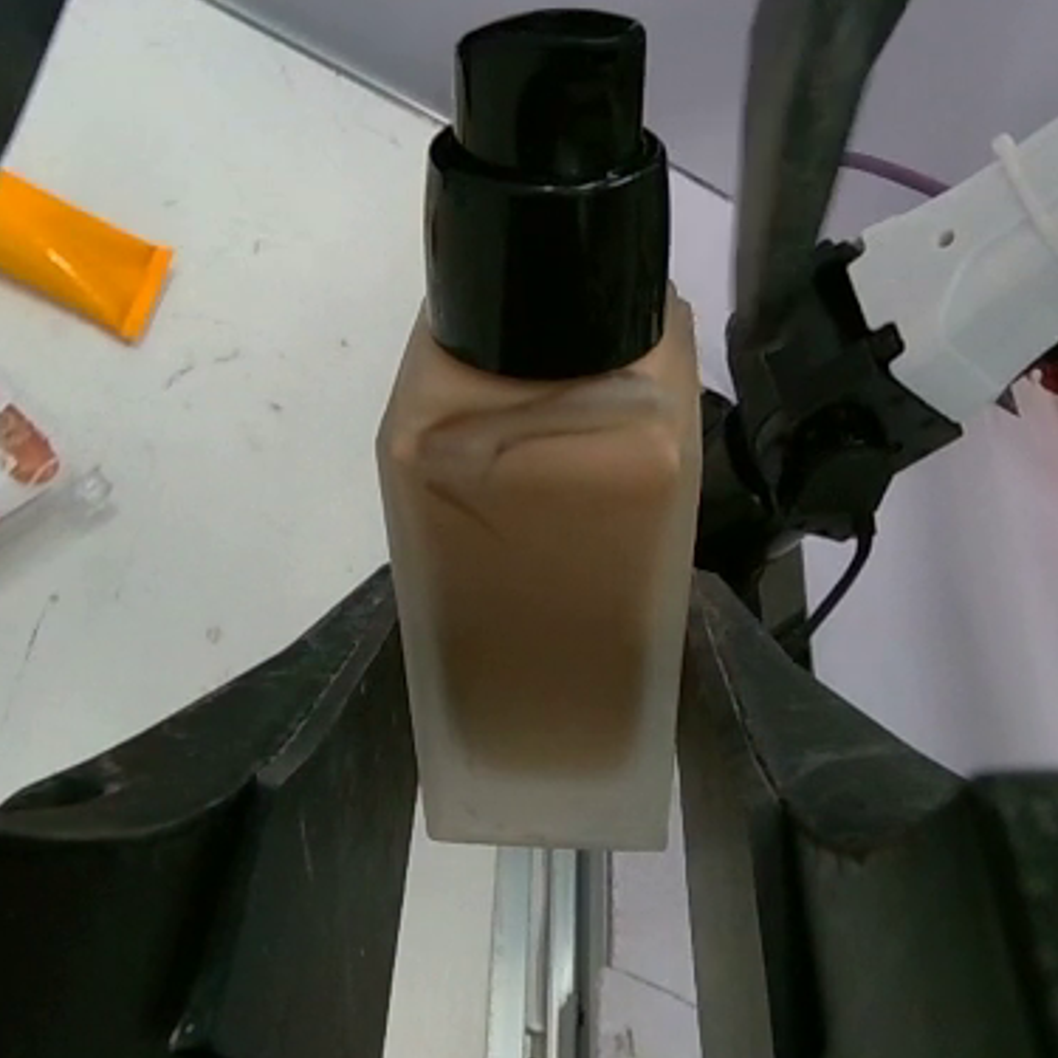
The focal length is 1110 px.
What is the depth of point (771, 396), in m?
0.41
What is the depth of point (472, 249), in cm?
9.9
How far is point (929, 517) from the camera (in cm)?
65.0
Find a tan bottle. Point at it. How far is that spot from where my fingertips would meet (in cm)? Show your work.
Where the fingertips would meet: pixel (551, 595), depth ~ 14.9 cm
Tan bottle: pixel (540, 433), depth ~ 10.2 cm
Forward = object depth - fingertip depth = 10.2 - 14.9 = -4.7 cm
Right of the fingertips ~ 0.1 cm
Down from the fingertips ~ -2.0 cm
Straight-line distance = sqrt(forward**2 + right**2 + down**2) = sqrt((-4.7)**2 + 0.1**2 + (-2.0)**2) = 5.1 cm
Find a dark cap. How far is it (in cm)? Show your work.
Position in the image: (545, 207)
Edge pixels: (427, 194), (667, 194)
Size in the image = 667 - 427 = 240 px
True size ~ 2.2 cm
Depth = focal length * true size / size in the image = 1110 * 2.2 / 240 = 10.2 cm
